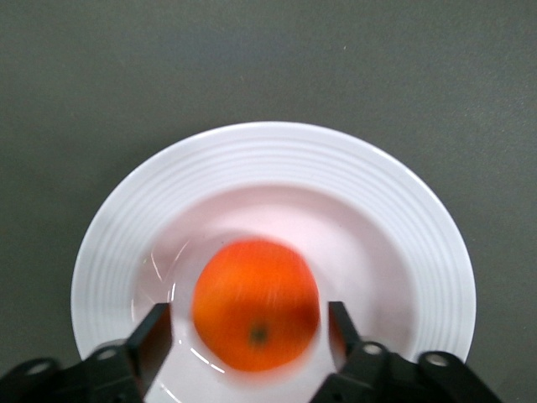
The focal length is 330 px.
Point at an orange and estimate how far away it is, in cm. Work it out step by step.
Position in the image: (256, 306)
Edge pixels: (243, 241), (267, 370)
Apparent span = √((267 − 243)² + (370 − 241)²) = 131 px
Real span ≈ 6.2 cm
Distance = focal length × real span / apparent span = 330 × 6.2 / 131 = 15.6 cm
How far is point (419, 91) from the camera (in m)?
0.18
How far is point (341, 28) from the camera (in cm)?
17.2
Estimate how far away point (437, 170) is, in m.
0.19
